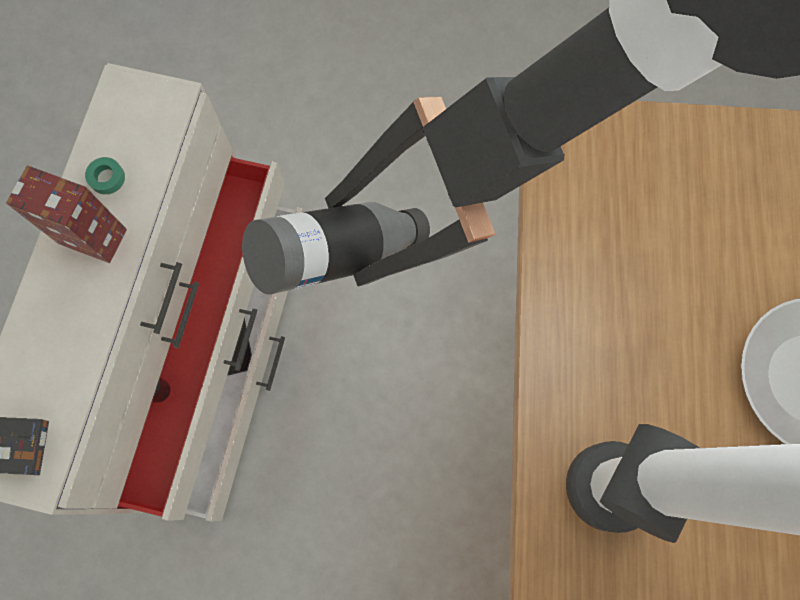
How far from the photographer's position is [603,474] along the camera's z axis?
759 millimetres

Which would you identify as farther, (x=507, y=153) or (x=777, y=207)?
(x=777, y=207)

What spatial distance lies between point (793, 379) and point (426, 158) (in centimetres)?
122.7

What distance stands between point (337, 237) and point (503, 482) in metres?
1.331

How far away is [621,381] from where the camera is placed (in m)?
0.865

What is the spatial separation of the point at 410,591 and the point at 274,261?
135.5 cm

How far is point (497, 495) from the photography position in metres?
1.714

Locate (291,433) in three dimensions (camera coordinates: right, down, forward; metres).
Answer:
(-0.252, 0.310, 1.749)

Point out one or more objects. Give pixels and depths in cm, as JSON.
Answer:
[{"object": "bottle", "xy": [326, 243], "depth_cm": 49.6}]

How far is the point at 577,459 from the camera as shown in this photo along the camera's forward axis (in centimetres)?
81.5

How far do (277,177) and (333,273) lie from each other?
3.666 feet

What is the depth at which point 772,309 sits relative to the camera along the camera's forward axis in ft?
2.829

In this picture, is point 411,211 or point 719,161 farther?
point 719,161

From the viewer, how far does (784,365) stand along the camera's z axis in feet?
2.841

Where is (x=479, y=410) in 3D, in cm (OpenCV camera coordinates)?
(18.6, 25.9, 176.5)

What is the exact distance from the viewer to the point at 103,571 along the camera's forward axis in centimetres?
166.8

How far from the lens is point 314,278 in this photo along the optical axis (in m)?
0.501

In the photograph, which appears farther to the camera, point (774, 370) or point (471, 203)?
point (774, 370)
